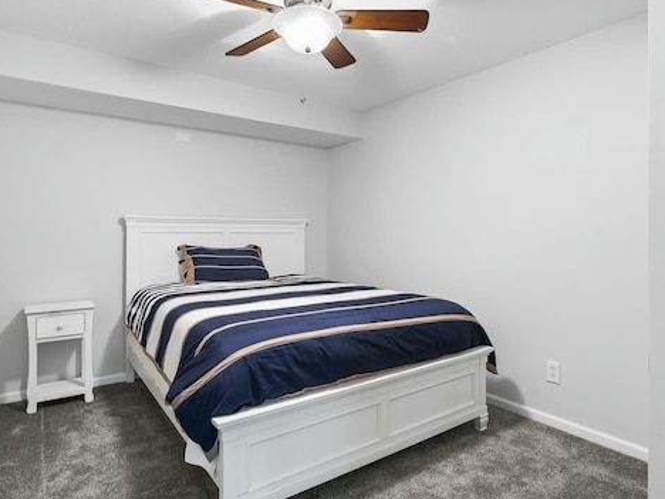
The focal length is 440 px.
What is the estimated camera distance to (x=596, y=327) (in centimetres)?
253

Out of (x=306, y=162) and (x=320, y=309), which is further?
(x=306, y=162)

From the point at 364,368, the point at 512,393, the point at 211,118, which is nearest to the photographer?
the point at 364,368

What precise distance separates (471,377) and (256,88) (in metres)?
2.67

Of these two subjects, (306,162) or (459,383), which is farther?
(306,162)

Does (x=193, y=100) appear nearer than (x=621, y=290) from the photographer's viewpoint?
No

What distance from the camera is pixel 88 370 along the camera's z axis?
3095 mm

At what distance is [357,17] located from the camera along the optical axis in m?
1.98

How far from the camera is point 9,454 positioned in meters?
2.37

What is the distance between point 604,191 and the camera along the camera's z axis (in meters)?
2.46

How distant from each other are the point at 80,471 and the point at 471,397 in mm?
2066

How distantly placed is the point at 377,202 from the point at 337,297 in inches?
61.1

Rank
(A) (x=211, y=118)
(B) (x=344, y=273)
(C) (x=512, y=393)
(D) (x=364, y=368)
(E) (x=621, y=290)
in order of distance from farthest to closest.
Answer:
(B) (x=344, y=273) → (A) (x=211, y=118) → (C) (x=512, y=393) → (E) (x=621, y=290) → (D) (x=364, y=368)

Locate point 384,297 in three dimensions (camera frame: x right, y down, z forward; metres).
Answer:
(0.32, 0.29, 2.73)

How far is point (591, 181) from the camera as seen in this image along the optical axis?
2.52 m

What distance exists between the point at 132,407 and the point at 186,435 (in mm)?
1460

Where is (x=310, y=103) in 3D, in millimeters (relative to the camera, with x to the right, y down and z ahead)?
(-190, -1278, 3851)

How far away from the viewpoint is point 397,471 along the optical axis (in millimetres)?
2193

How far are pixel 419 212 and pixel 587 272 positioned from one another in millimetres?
1361

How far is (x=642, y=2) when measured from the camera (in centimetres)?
219

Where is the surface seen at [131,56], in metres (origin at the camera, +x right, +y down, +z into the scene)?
(-1.34, -1.29, 2.96)

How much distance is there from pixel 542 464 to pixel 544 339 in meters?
0.79

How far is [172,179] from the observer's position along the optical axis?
147 inches
